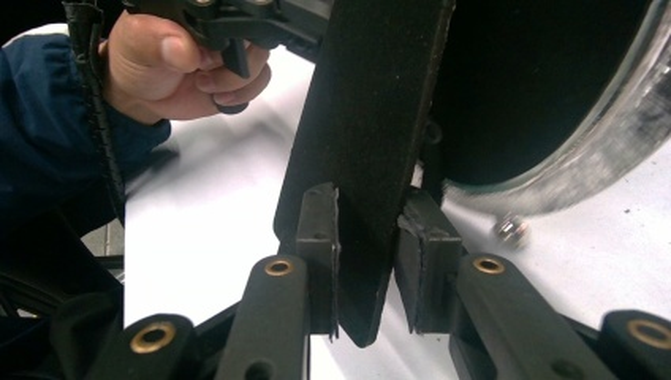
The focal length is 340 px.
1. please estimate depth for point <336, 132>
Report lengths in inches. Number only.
4.0
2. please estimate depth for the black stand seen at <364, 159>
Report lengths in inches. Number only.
3.6
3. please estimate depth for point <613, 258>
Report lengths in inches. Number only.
4.7
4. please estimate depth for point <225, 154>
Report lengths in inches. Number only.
10.2
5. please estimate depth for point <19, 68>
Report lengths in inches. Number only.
9.2
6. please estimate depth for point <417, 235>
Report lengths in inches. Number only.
2.9
